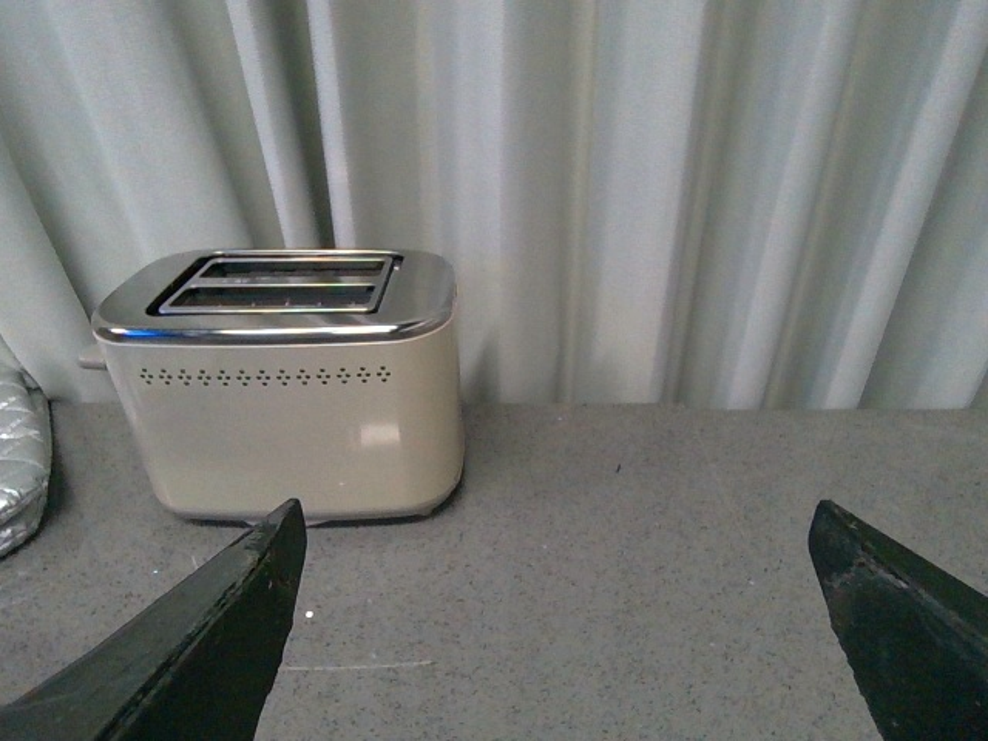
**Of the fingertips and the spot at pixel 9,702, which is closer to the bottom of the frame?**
The spot at pixel 9,702 is nearer the bottom of the frame than the fingertips.

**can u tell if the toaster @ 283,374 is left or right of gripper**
Easy: left.

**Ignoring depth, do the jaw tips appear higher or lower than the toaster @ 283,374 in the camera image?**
In the camera image, the jaw tips appear lower than the toaster @ 283,374.

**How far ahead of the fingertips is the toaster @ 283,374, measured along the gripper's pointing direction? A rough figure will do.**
Roughly 0.28 m ahead of the tips.

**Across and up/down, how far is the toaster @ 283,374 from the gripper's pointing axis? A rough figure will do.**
Go 0.15 m to the left and 0.13 m down.

